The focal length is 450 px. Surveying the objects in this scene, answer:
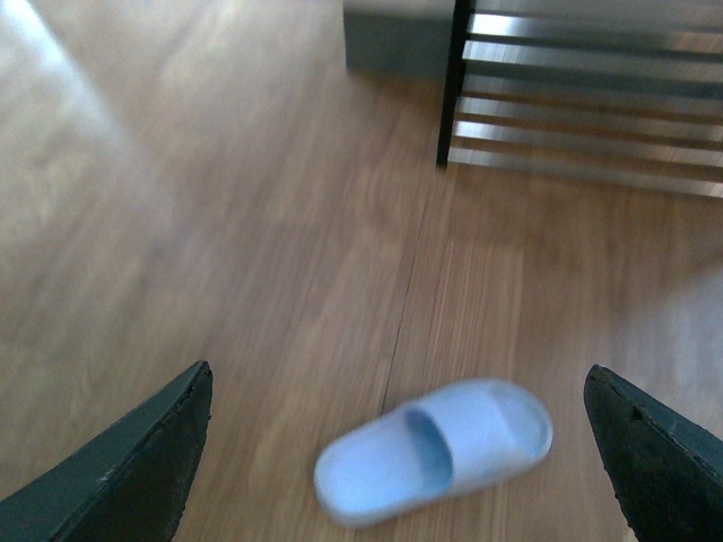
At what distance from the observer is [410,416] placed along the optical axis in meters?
0.455

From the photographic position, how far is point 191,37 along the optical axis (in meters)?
0.838

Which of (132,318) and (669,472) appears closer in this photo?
(669,472)

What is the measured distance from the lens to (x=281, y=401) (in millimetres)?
498

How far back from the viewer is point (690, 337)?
0.516 meters

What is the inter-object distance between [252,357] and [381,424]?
0.172m

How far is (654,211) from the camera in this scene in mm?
605

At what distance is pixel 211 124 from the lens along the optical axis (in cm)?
71.8

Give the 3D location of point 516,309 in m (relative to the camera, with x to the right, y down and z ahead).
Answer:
(0.187, 0.040, 0.542)

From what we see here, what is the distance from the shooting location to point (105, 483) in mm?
63

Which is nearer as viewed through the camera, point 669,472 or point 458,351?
point 669,472

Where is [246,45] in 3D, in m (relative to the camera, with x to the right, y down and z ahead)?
(-0.210, -0.422, 0.816)

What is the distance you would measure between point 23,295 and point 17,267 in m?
0.050

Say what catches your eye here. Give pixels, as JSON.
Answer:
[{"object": "pale blue slipper", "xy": [435, 451]}]

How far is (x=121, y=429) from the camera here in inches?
2.92

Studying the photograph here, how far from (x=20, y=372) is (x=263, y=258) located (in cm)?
31.9

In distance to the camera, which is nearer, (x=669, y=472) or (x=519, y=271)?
(x=669, y=472)

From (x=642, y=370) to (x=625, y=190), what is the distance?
26.4 cm
